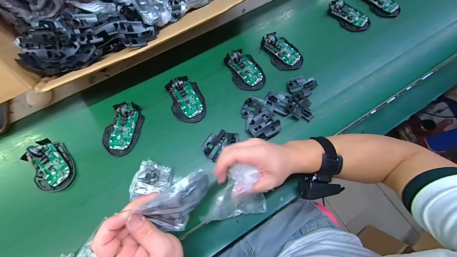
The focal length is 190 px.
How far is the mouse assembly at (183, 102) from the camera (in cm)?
43.6
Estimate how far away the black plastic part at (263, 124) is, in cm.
40.8
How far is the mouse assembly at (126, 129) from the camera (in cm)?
41.2
